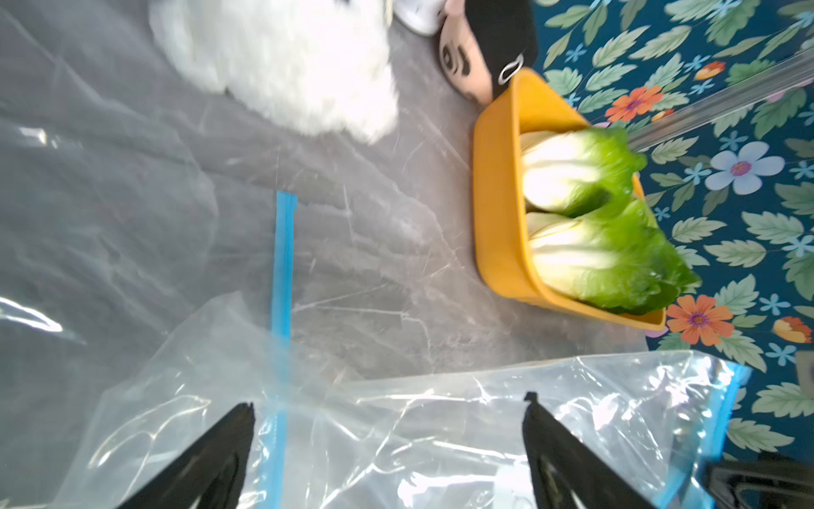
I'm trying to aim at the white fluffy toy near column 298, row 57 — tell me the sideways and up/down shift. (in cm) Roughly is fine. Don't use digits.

five centimetres left, eleven centimetres up

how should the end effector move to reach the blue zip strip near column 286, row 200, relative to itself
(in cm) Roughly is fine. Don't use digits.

eight centimetres left, three centimetres up, fourteen centimetres forward

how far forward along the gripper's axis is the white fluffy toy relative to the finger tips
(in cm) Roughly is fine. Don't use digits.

thirteen centimetres

